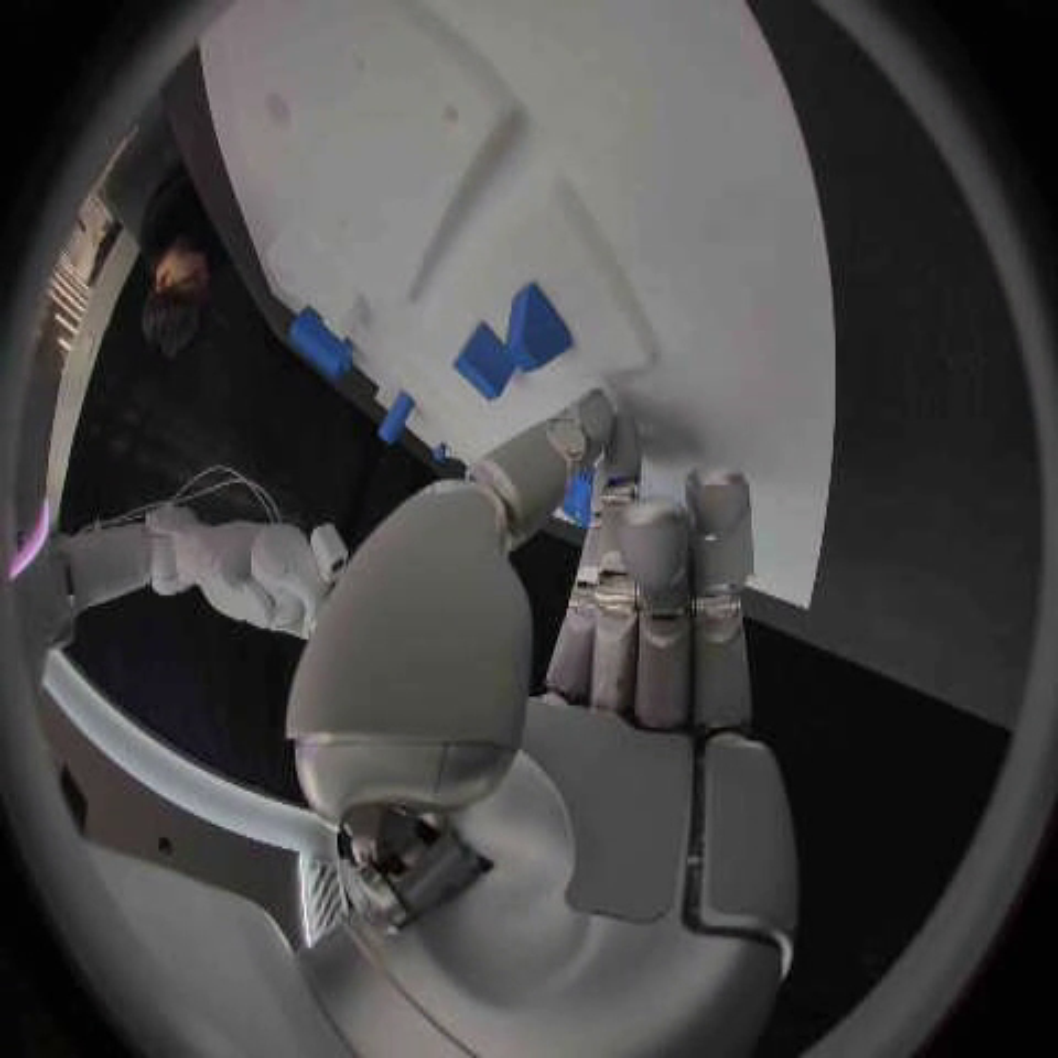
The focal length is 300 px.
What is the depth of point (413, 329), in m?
0.153
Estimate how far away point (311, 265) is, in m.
0.137
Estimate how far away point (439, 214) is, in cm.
7.2
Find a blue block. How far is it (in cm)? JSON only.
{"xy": [538, 331], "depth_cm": 8.2}
